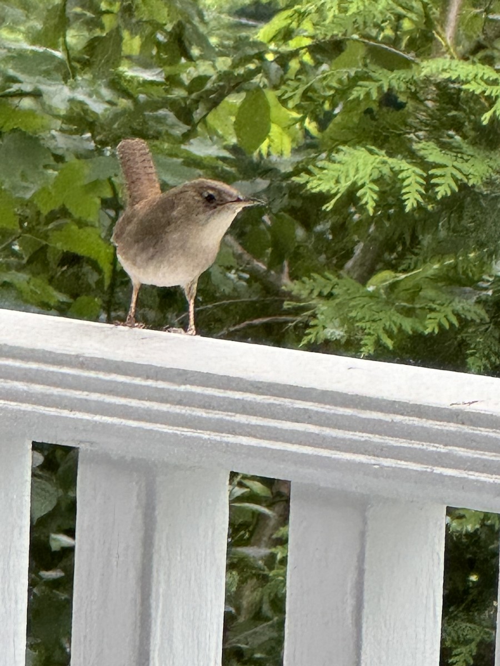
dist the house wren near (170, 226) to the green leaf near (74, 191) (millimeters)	264
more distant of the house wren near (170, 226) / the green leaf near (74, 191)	green leaf
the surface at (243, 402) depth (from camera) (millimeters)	746
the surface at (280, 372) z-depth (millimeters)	755
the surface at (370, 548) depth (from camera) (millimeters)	741
